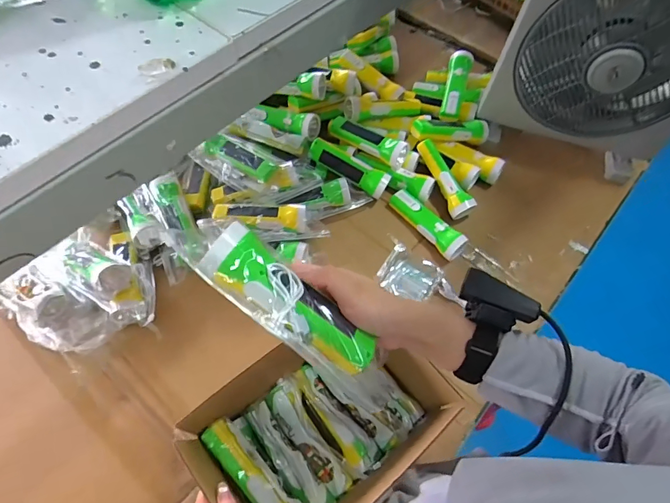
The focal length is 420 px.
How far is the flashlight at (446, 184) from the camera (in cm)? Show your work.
Edge pixels: (427, 139), (465, 216)
Physical size ≈ 17.0 cm
Apparent size = √((465 - 427)² + (216 - 139)²) = 86 px
Distance = focal length · physical size / apparent size = 420 · 17.0 / 86 = 83.0 cm
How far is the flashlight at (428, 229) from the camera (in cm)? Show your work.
Edge pixels: (396, 191), (461, 252)
Physical size ≈ 17.2 cm
Apparent size = √((461 - 396)² + (252 - 191)²) = 89 px
Distance = focal length · physical size / apparent size = 420 · 17.2 / 89 = 81.2 cm
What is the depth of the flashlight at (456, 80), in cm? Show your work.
Edge pixels: (464, 50), (447, 119)
Physical size ≈ 15.7 cm
Apparent size = √((464 - 447)² + (119 - 50)²) = 71 px
Distance = focal length · physical size / apparent size = 420 · 15.7 / 71 = 92.9 cm
